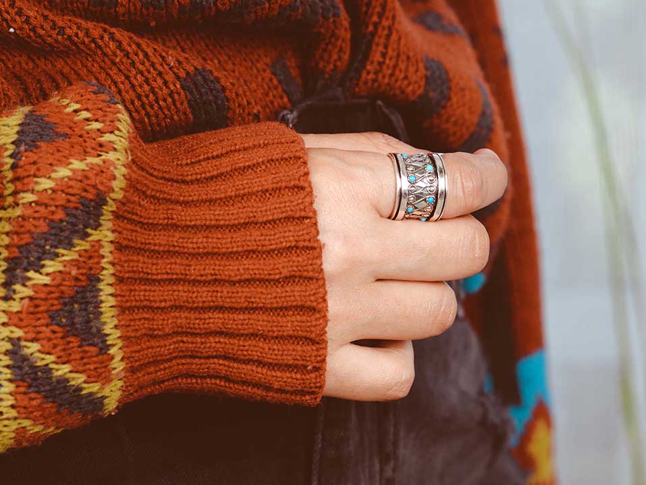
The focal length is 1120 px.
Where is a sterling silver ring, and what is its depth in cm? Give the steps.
Pixel: (419, 186)
Edge pixels: (418, 153), (421, 221)
Apparent size = sqrt((421 - 418)**2 + (221 - 153)**2) = 68 px
Physical size ~ 2.1 cm
Distance = focal length * physical size / apparent size = 1120 * 2.1 / 68 = 34.6 cm
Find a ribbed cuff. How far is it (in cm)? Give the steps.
Pixel: (221, 267)
Edge pixels: (210, 134), (231, 394)
Apparent size = sqrt((231 - 210)**2 + (394 - 134)**2) = 261 px
Physical size ~ 7.8 cm
Distance = focal length * physical size / apparent size = 1120 * 7.8 / 261 = 33.5 cm
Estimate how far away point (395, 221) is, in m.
0.352
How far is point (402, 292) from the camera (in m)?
0.354
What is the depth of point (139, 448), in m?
0.346
